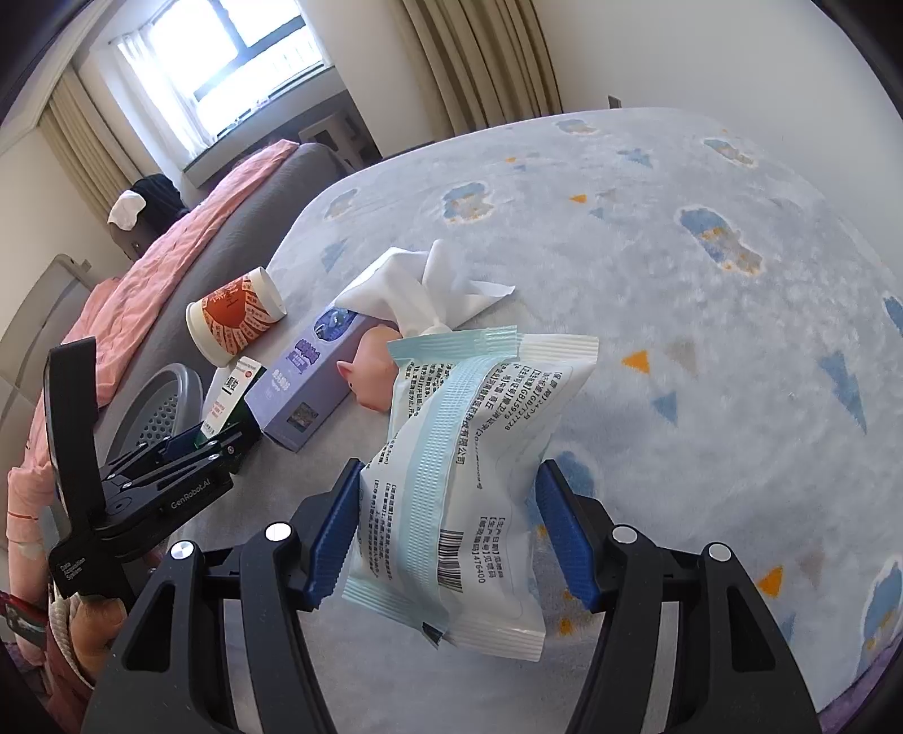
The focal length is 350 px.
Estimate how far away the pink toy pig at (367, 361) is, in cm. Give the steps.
True size ~ 4.4 cm
Endpoints: (359, 404), (375, 326)
Size in the image = sqrt((375 - 359)**2 + (404 - 326)**2) = 80 px
Depth = focal length * true size / size in the image = 350 * 4.4 / 80 = 19.3 cm
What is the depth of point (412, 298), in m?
0.180
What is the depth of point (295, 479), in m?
0.189
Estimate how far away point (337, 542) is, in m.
0.082
